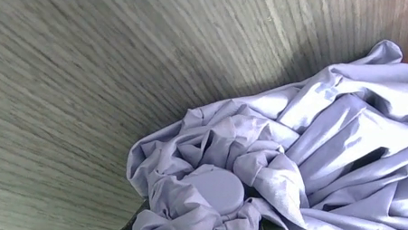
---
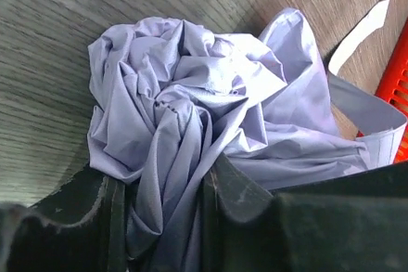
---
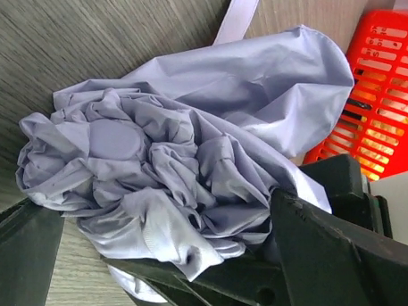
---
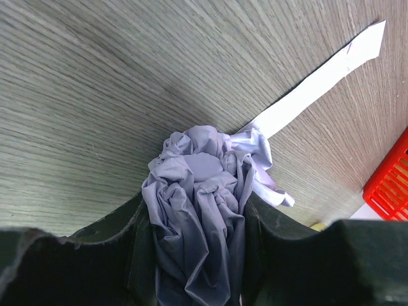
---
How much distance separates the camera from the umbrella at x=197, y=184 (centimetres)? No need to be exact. 11
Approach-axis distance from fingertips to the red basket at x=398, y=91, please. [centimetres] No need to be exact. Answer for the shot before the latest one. 27
